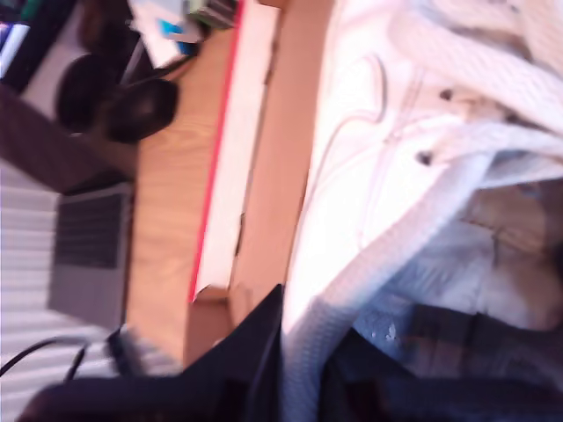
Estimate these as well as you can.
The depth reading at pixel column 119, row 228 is 25.0 in.
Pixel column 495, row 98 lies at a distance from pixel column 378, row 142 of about 1.2 in.
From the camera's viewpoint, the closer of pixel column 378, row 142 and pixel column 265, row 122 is pixel column 378, row 142.
